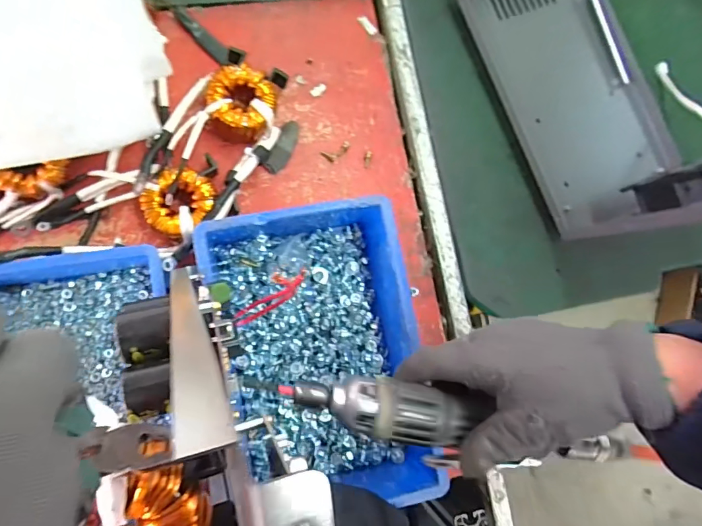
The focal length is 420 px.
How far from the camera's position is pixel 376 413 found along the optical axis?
0.274 meters

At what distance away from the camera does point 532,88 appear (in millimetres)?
551

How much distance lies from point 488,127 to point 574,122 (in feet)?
0.352

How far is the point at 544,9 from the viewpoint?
0.559m

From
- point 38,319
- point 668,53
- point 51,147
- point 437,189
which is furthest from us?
point 668,53

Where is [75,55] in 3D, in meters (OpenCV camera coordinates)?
(-0.247, -0.186, 0.349)

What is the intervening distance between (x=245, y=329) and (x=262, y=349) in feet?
0.096

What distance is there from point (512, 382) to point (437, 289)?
0.275 metres

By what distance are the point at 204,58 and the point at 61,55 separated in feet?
0.589

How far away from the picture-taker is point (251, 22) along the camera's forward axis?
51.0cm

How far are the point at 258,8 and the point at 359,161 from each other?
23.1cm

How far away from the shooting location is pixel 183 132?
0.437 metres

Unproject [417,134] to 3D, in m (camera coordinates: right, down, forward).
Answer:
(0.079, -0.158, 0.527)

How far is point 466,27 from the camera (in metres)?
0.541

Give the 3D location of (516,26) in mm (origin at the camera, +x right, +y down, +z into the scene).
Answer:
(204, -298, 552)

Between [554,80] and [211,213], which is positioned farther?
[554,80]

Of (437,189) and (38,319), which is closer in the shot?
(38,319)

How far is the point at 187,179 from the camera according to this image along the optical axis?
43.0cm

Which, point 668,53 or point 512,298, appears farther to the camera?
point 668,53

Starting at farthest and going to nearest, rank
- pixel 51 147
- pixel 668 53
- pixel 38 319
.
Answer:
pixel 668 53 > pixel 38 319 > pixel 51 147

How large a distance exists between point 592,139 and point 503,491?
17.52 inches

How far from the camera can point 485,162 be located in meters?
0.550

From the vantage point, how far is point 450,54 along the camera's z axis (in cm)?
54.9
